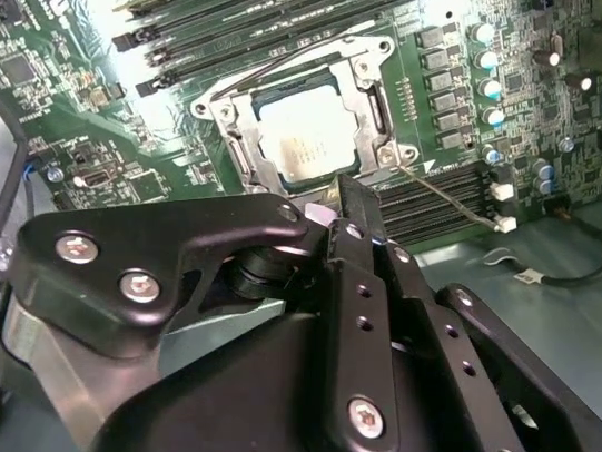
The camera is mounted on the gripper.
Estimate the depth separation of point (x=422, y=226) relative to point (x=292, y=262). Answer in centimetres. 13.9
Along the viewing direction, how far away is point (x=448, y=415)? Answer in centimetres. 7.4
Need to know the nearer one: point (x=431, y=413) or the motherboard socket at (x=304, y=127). point (x=431, y=413)
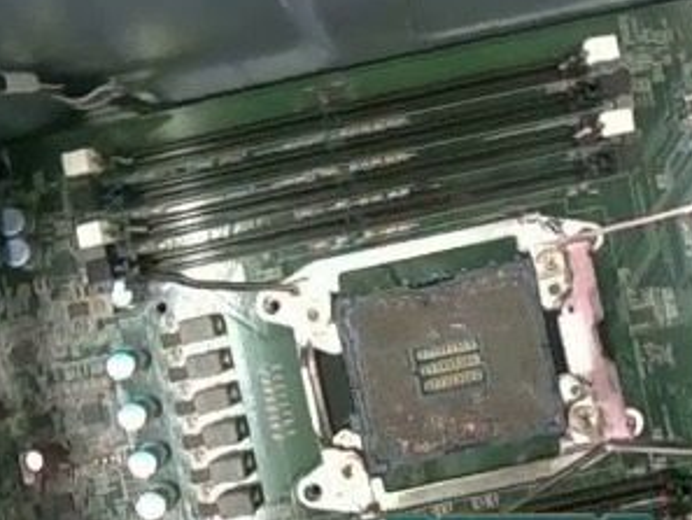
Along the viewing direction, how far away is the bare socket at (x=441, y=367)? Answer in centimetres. 26.8
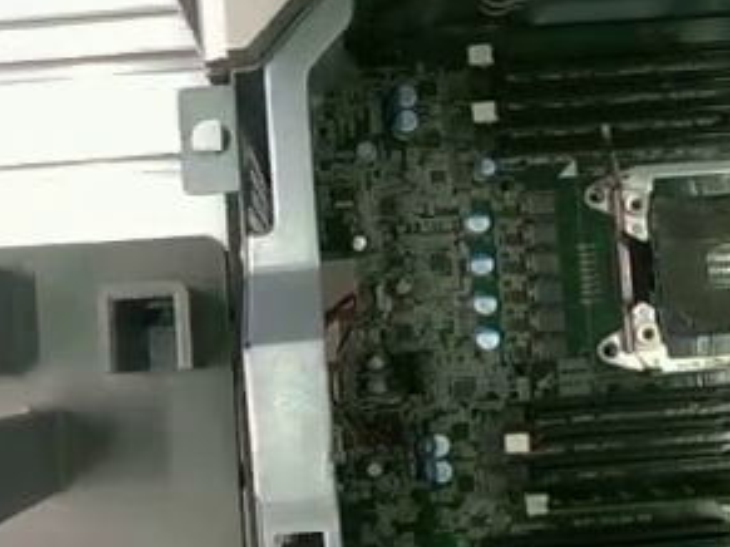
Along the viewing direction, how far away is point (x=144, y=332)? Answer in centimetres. 35.5
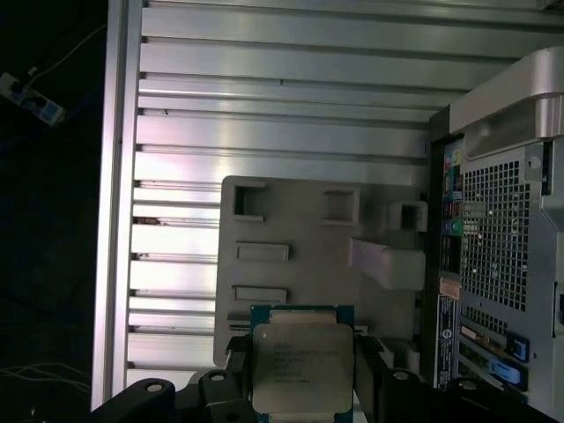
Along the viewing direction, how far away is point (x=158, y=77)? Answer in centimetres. 38.1
